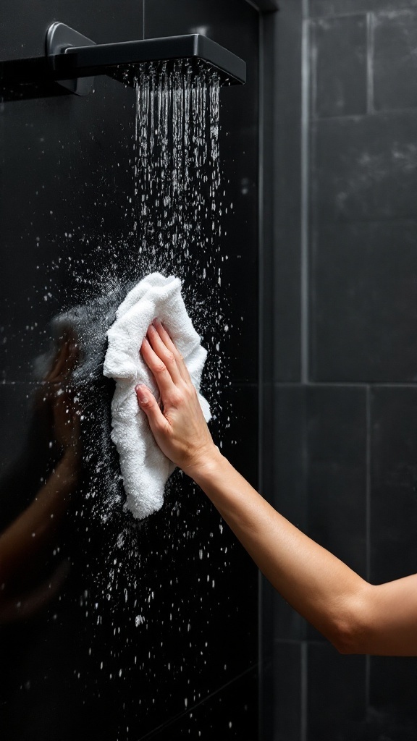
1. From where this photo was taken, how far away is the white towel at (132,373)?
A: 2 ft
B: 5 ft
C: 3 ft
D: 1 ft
B
